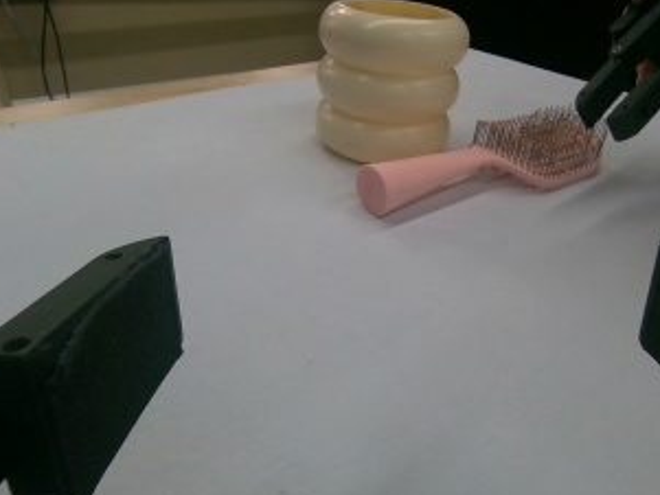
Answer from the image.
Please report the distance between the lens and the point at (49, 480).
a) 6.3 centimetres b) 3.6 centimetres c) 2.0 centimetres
a)

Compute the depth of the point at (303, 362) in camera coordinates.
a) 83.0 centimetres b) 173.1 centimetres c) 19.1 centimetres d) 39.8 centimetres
c)

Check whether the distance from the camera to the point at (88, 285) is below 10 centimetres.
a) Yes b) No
a)

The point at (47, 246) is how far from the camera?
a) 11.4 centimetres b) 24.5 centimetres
b)

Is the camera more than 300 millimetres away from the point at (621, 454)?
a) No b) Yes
a)

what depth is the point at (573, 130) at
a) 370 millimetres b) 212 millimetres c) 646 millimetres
a)

